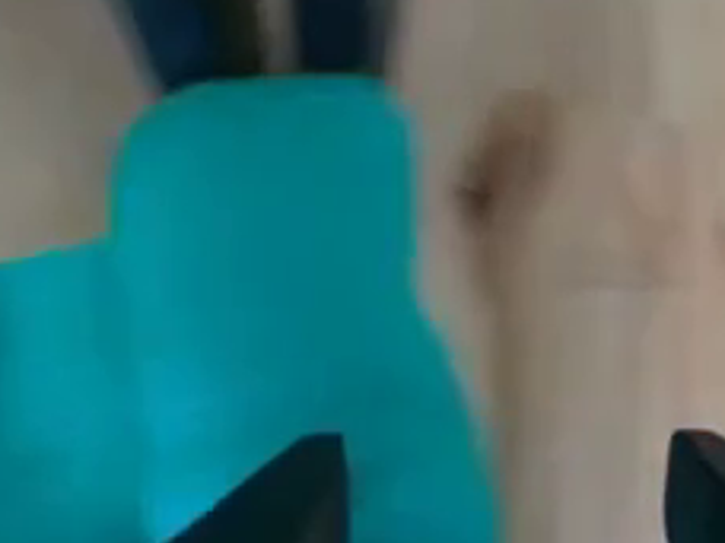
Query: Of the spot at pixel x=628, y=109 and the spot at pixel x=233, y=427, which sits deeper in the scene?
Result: The spot at pixel x=628, y=109
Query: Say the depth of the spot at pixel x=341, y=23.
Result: 13.1 cm
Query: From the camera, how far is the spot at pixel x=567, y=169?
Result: 18.2 cm
